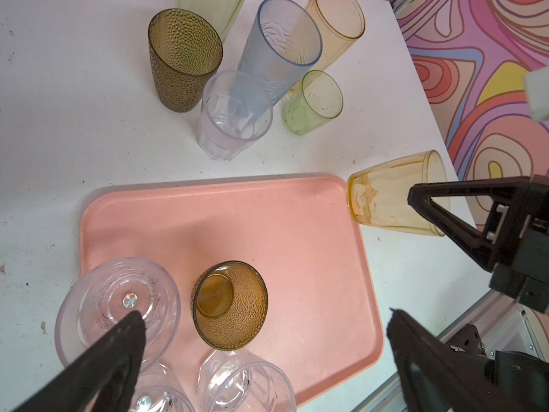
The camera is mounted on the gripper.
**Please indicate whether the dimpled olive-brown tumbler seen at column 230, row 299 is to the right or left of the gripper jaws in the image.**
Left

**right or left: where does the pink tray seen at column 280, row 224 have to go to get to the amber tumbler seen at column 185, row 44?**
Left

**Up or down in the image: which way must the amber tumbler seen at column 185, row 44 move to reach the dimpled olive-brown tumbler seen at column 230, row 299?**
Down

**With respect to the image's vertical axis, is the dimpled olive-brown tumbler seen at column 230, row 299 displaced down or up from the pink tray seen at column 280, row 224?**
Down

